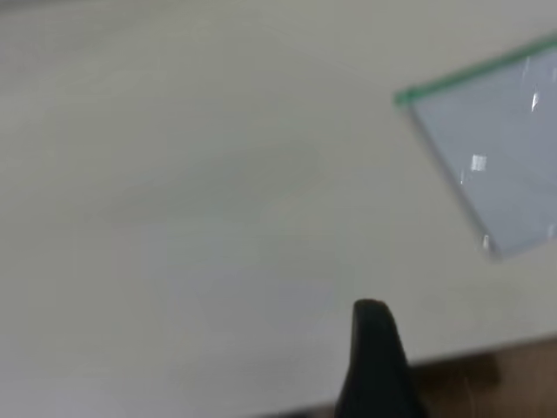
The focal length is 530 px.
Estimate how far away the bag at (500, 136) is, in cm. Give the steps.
Real size ≈ 23.7 cm
Edges: (474, 66), (541, 243)
Size in the image = √((541 - 474)² + (243 - 66)²) = 189 px
Distance = focal length × real size / size in the image = 530 × 23.7 / 189 = 66.5 cm
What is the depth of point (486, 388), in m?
1.329
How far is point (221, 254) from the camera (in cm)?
59.3
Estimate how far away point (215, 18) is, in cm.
71.0
